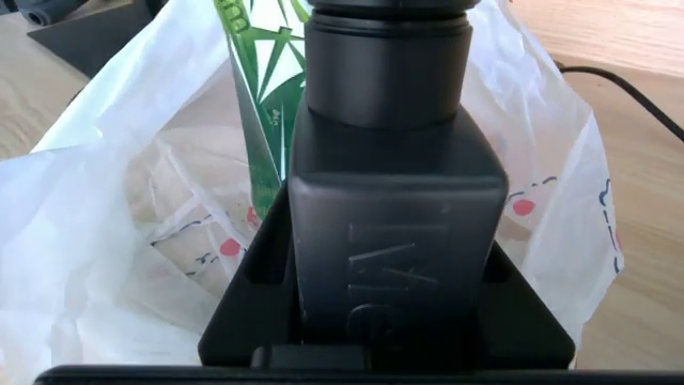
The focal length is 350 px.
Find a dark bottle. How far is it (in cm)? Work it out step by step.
Position in the image: (398, 186)
Edge pixels: (291, 170), (503, 170)
Span in the image = 503 − 291 = 212 px
Physical span ≈ 3.5 cm
Distance from the camera = focal length × physical span / span in the image = 350 × 3.5 / 212 = 5.8 cm
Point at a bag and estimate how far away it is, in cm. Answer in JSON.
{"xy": [129, 225], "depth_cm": 19.1}
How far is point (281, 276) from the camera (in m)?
0.082
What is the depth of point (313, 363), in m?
0.060
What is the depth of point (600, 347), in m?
0.152
